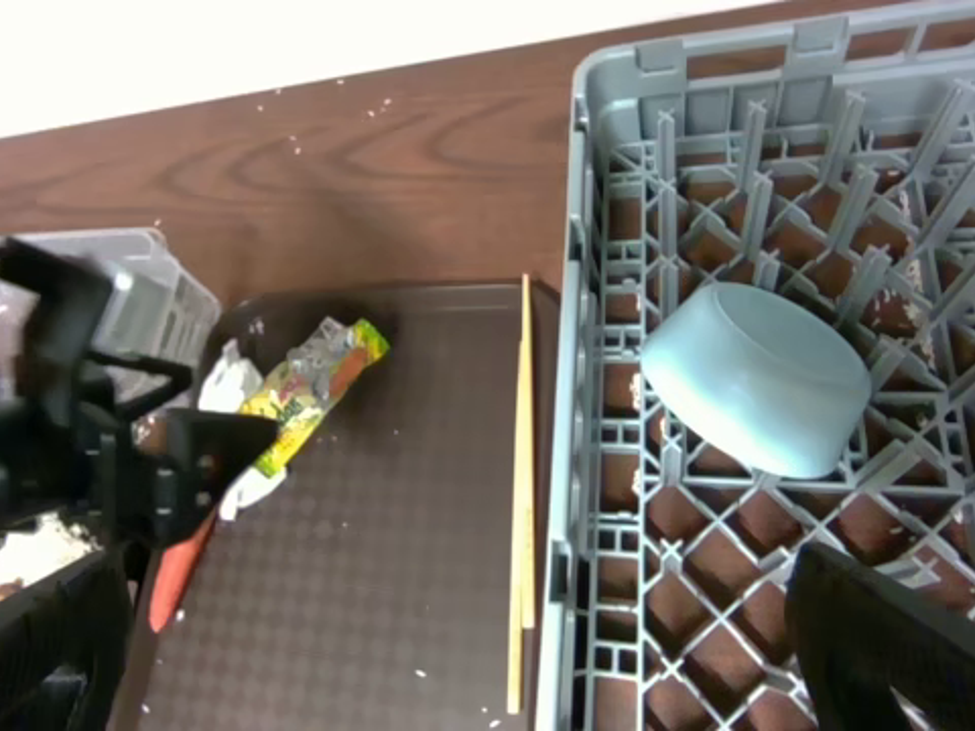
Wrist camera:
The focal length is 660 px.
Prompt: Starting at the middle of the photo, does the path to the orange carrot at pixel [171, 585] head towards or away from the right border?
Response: away from

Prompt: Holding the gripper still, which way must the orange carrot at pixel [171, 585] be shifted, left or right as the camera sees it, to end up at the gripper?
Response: right

